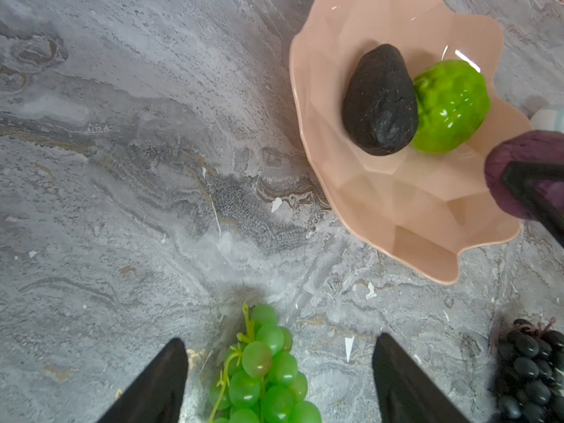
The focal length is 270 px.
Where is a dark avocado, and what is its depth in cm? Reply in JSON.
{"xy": [381, 102], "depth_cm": 20.3}
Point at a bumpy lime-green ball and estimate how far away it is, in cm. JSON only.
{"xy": [454, 104], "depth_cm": 20.9}
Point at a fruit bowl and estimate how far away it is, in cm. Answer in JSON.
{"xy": [413, 201], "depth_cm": 25.8}
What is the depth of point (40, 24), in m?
0.174
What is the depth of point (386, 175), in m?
0.263
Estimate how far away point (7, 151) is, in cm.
16.0
